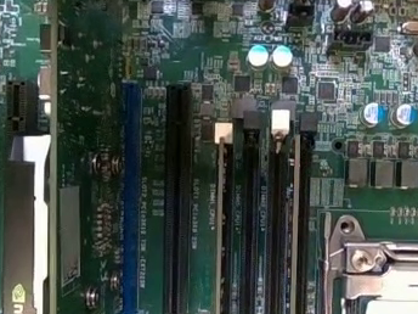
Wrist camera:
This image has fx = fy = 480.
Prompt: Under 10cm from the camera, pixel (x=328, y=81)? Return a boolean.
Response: false

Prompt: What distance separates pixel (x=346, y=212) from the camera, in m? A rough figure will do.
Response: It's roughly 0.19m from the lens.

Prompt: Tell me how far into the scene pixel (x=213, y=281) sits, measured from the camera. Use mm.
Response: Depth: 189mm.

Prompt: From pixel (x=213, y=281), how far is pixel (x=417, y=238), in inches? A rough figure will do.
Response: My estimate is 3in.

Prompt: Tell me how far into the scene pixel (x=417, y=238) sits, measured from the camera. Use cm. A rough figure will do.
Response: 18cm.

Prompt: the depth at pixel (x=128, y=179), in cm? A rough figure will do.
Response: Depth: 19cm.

